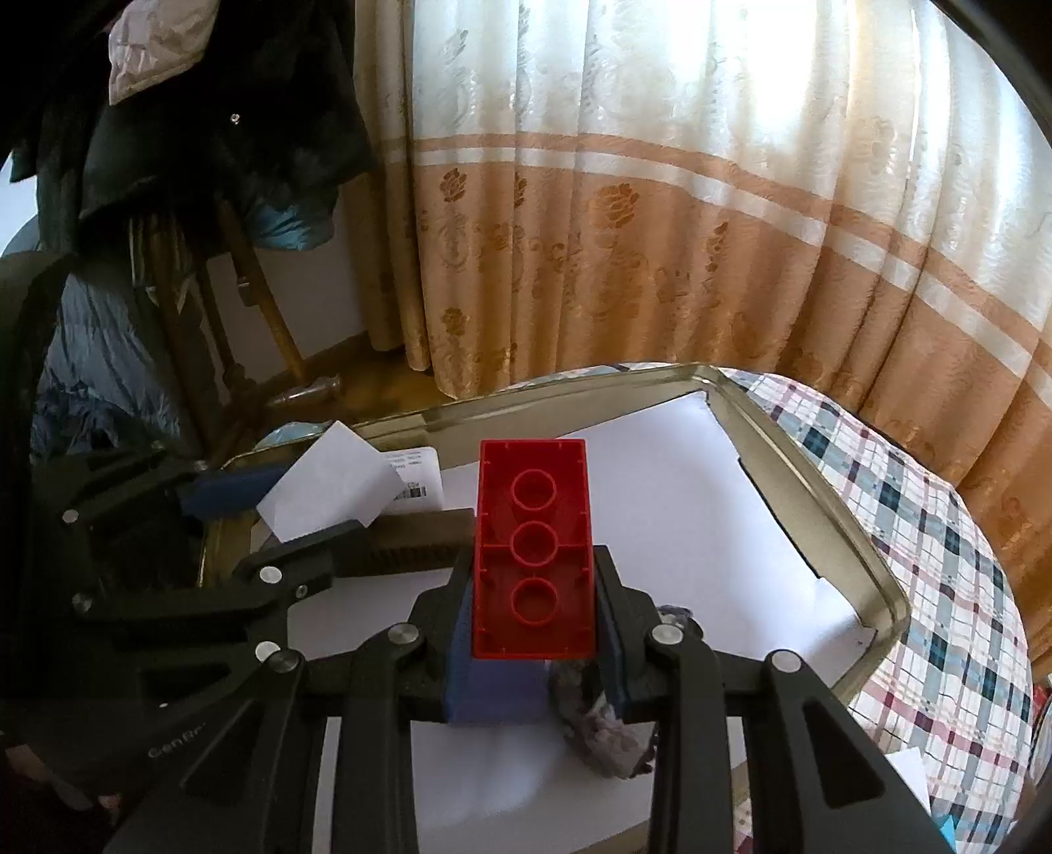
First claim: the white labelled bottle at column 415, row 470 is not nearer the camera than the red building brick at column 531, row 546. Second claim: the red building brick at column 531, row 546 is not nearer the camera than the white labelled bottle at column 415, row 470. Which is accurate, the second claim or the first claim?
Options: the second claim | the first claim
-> the first claim
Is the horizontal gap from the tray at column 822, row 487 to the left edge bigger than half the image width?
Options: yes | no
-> yes
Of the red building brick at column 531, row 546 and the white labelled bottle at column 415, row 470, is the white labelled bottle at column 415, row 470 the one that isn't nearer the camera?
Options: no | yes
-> yes
